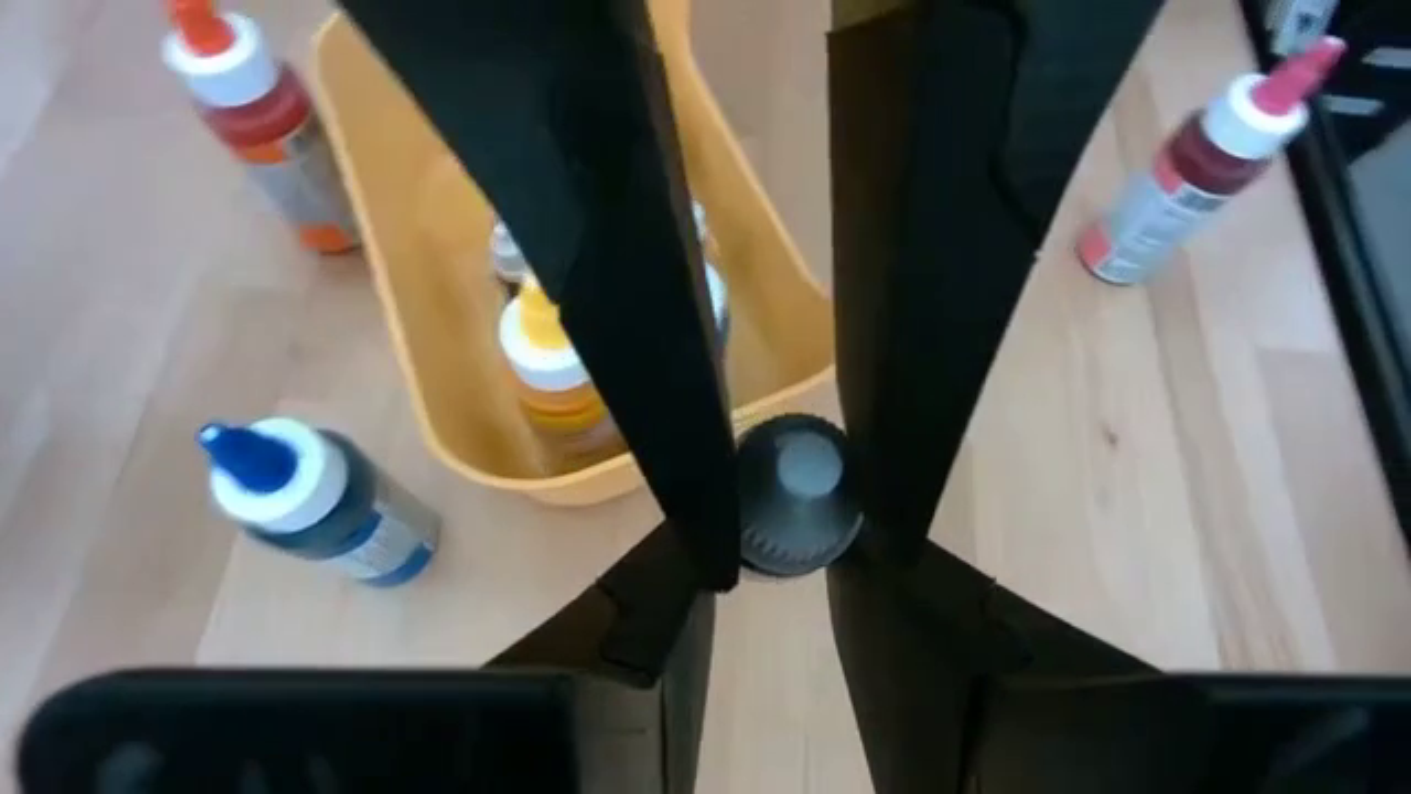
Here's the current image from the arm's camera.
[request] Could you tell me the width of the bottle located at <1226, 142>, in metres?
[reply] About 0.033 m across.
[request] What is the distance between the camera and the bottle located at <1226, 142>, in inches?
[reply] It's 10.2 in away.
